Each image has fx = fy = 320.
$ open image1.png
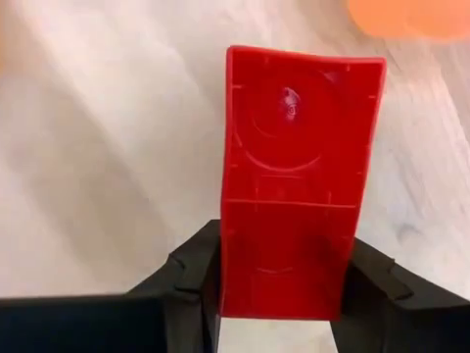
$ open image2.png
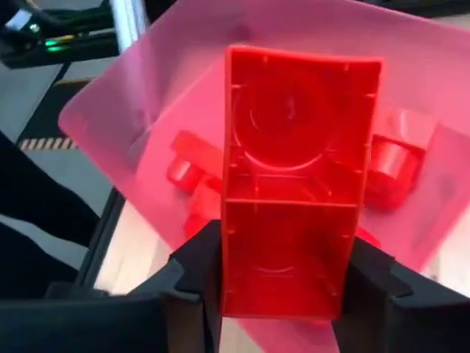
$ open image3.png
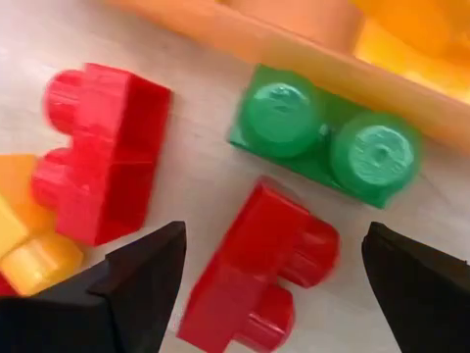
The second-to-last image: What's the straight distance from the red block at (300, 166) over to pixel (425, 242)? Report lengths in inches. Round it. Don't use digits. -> six inches
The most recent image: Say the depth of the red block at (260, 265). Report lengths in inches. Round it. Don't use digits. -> five inches
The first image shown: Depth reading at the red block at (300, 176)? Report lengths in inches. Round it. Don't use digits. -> three inches
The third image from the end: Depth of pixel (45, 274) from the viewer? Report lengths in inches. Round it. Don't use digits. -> seven inches
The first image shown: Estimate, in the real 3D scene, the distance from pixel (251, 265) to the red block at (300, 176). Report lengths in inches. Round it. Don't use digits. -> one inch
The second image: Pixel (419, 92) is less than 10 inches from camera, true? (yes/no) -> yes
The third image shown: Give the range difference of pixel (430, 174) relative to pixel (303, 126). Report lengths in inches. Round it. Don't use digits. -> one inch
